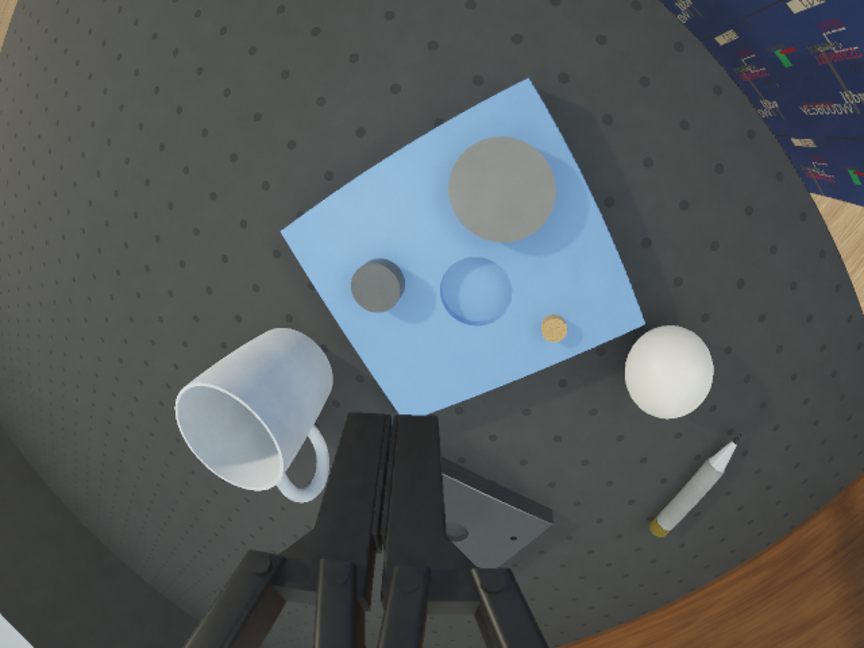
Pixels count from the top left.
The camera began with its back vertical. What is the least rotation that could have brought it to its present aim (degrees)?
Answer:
64°
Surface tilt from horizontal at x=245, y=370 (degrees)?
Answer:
88°
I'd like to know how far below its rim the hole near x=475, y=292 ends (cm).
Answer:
0.7 centimeters
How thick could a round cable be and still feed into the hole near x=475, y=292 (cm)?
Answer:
4.1 centimeters
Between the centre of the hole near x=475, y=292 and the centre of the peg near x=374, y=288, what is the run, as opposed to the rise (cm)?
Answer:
5.6 centimeters
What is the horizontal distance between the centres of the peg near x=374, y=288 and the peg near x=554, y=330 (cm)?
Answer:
10.4 centimeters
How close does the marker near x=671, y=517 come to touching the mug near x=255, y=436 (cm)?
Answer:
27.8 centimeters
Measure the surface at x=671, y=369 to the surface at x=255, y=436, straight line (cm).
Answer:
28.2 centimeters
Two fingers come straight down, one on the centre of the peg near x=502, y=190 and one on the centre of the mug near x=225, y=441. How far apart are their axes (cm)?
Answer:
20.6 centimeters
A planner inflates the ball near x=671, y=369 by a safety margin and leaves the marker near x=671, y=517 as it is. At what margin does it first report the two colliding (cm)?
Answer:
8.2 centimeters
